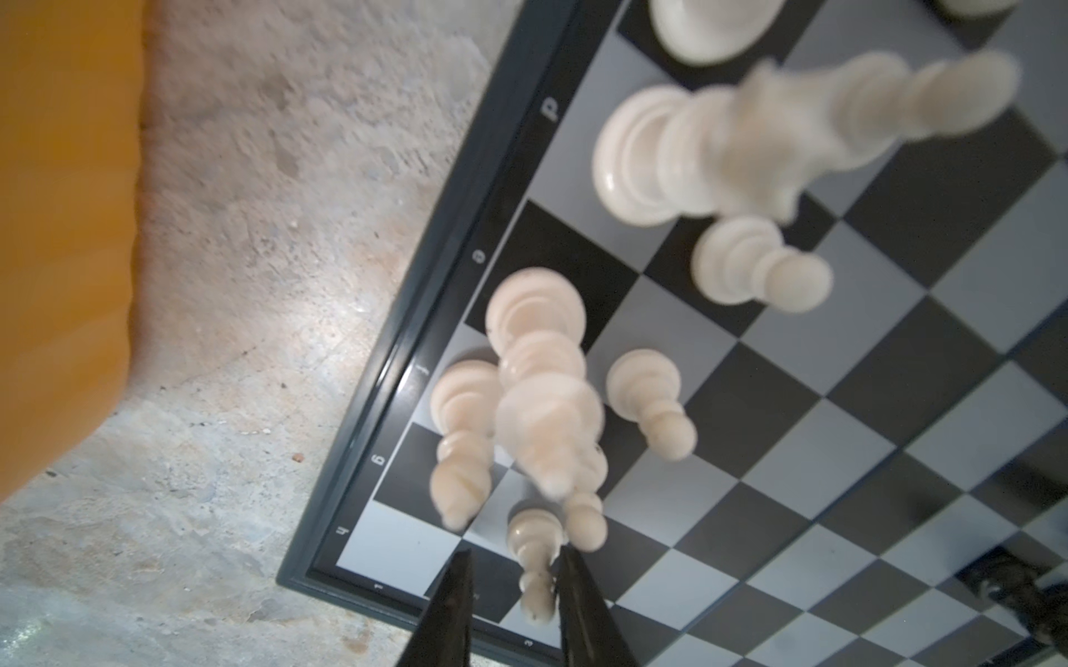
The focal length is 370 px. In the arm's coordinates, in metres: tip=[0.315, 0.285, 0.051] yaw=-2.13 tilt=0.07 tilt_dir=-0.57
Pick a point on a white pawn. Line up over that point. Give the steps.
White pawn: at (537, 571)
Going straight down, the gripper lands at: (510, 573)
Error right in the image ≈ 0.008 m
Error up in the image ≈ 0.001 m
Image right, in the arm's axes = (cos(yaw), sin(yaw)) = (cos(-2.13), sin(-2.13)) = (-0.531, -0.848)
Image up, in the arm's axes = (-sin(yaw), cos(yaw)) = (0.848, -0.531)
Move = error right × image right + error up × image up = 0.008 × (-0.531, -0.848) + 0.001 × (0.848, -0.531) = (-0.003, -0.007) m
Goal = tip + move = (0.315, 0.285) + (-0.003, -0.007) = (0.312, 0.278) m
Distance to move = √((-0.003)² + (-0.007)²) = 0.008 m
Lined up before moving (within 0.02 m)? 0.008 < 0.02, so yes
